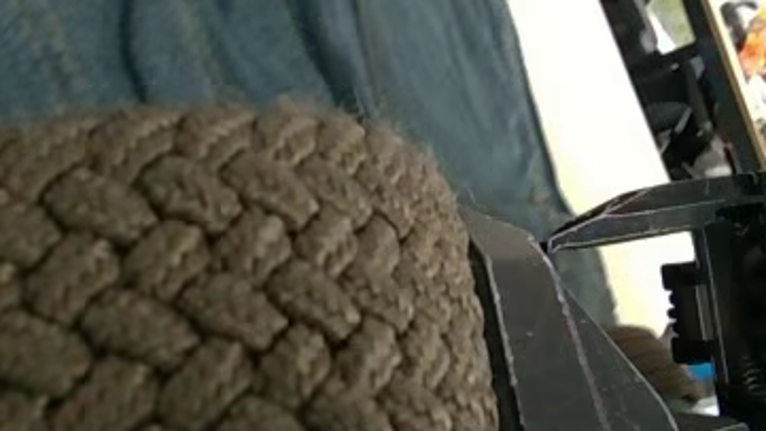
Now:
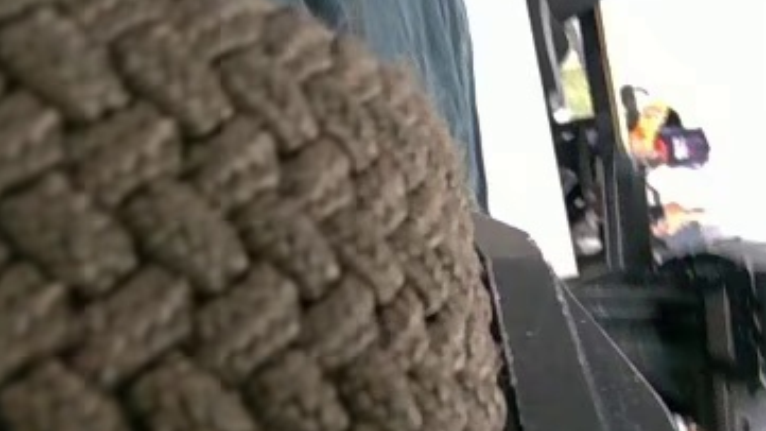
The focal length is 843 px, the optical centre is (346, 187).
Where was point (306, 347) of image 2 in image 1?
moved
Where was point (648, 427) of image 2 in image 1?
on the gripper
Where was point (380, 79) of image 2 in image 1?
moved
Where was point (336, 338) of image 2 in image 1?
moved
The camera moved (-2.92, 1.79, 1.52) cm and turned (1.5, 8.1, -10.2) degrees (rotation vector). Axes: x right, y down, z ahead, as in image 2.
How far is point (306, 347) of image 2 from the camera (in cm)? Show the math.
Same point in image 1: it moved, so can't triangulate
Depth by eye ≈ 5.3 cm
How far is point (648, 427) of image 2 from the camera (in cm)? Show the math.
Same point in image 1: it moves with the camera, so can't triangulate
Depth by eye ≈ 6.7 cm
